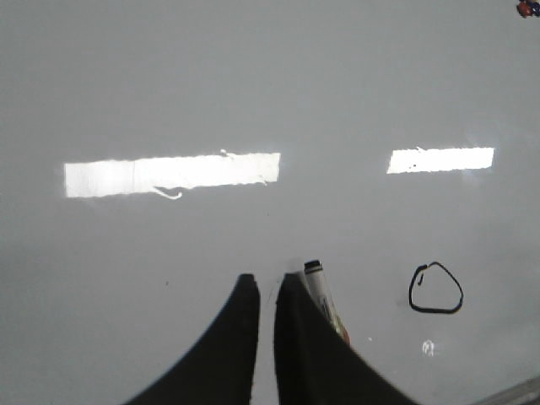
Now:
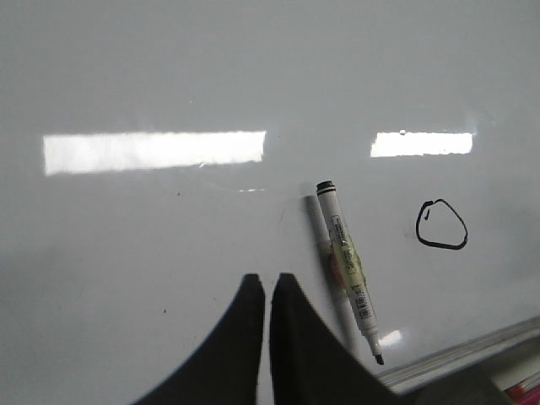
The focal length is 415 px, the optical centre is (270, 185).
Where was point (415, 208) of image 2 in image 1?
[408, 274]
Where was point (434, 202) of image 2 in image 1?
[428, 265]
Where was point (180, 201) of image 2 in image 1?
[167, 289]
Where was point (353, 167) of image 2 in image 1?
[343, 237]
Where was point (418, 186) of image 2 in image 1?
[412, 250]
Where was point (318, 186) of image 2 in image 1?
[306, 265]
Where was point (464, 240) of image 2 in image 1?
[459, 303]
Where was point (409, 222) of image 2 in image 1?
[402, 289]
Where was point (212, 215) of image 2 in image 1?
[198, 301]
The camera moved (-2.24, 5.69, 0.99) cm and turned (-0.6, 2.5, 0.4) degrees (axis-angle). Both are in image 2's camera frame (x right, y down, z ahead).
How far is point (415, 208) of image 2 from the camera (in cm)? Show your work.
Same point in image 1: (408, 274)
Lens distortion: small
Without the rotation = (408, 274) rotated by (0.6, -2.5, -0.4) degrees = (388, 267)
Shift in y = 267 - 208 = 59 px
Pixels from centre = 267 - 185 = 82 px
Depth = (focal length * move down - pixels from centre * move ahead) / shift = (415 * 5.69 - 82 * 0.99) / 59 = (2361.35 - 81.18) / 59 = 2280.17 / 59 = 38.6 cm
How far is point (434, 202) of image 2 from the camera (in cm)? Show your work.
Same point in image 1: (428, 265)
Lens distortion: small
Without the rotation = (428, 265) rotated by (0.6, -2.5, -0.4) degrees = (408, 258)
Shift in y = 258 - 202 = 56 px
Pixels from centre = 258 - 185 = 73 px
Depth = (focal length * move down - pixels from centre * move ahead) / shift = (415 * 5.69 - 73 * 0.99) / 56 = (2361.35 - 72.27) / 56 = 2289.08 / 56 = 40.9 cm
